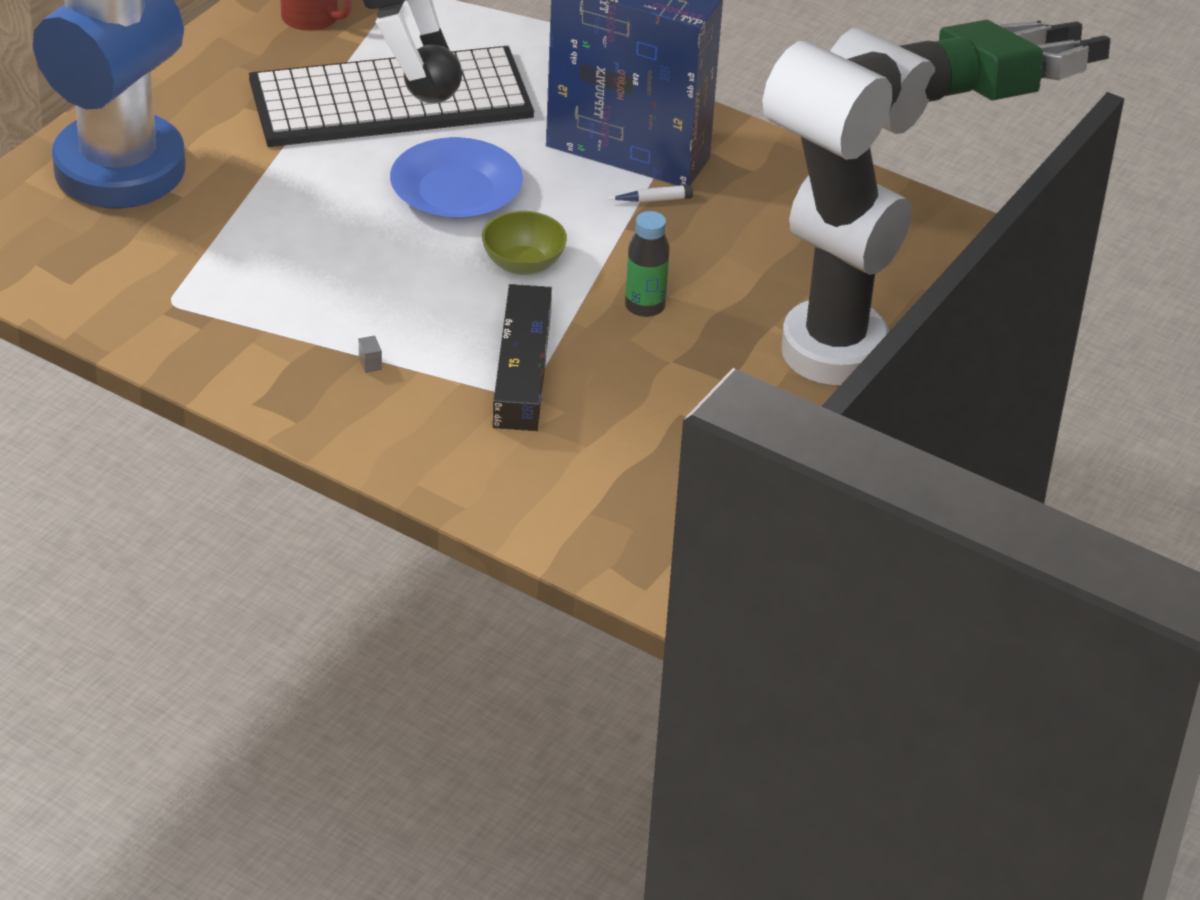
From this vantage point, how far off is the bottle near (647, 266)?
2.95 m
Which one is less deep in the scene, the block near (370, 353) or the surface at (6, 31)?
the block near (370, 353)
Tell me the distance from the camera to the ball near (440, 73).
2.77 m
Out of the surface at (438, 450) and the surface at (2, 581), which one is the farther away?
the surface at (2, 581)
depth of the surface at (579, 194)
3.14 m
What's the depth to the surface at (91, 78)?
2.98 m
